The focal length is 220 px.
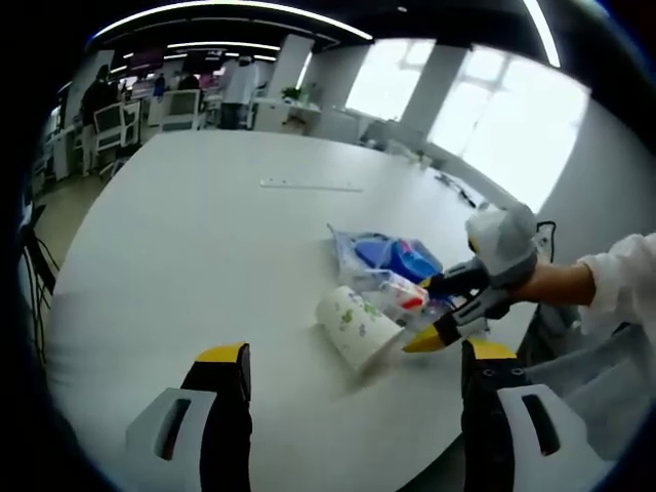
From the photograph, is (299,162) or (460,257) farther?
(299,162)

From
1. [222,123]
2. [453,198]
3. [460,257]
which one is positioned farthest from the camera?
[222,123]

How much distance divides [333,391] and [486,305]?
0.18 meters

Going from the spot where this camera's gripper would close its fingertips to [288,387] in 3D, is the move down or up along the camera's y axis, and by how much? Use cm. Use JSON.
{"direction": "down", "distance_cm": 8.2}

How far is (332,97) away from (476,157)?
3723 mm

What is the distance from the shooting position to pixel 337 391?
0.626ft

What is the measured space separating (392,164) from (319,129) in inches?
45.55

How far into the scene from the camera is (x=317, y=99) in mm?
4622

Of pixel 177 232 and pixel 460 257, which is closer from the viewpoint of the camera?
pixel 177 232

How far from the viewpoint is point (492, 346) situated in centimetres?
8.7

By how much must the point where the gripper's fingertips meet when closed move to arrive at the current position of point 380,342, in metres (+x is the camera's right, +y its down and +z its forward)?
(0.031, 0.032, 0.060)

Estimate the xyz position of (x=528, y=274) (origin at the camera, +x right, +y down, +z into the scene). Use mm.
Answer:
(191, 23, 173)

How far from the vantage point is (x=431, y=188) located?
0.99 meters

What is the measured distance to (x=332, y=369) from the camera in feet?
0.69

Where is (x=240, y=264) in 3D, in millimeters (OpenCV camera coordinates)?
(-150, 17, 272)

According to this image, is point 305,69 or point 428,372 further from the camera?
point 305,69

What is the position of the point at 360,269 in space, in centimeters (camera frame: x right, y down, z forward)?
(1.7, 2.6, 33.9)

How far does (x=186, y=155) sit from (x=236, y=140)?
24.9 cm

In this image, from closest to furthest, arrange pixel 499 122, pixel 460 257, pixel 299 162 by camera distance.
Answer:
pixel 460 257 → pixel 299 162 → pixel 499 122

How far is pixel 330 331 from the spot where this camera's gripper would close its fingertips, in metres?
0.10

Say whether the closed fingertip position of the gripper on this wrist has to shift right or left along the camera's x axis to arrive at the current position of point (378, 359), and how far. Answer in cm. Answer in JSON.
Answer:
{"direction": "right", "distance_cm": 3.8}

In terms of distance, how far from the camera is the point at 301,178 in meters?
0.55

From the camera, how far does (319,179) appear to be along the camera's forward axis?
0.58m

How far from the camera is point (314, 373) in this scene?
19.9cm

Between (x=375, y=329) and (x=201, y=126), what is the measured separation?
2.95 meters

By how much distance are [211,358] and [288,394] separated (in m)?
0.13

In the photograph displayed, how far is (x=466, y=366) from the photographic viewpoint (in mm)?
85
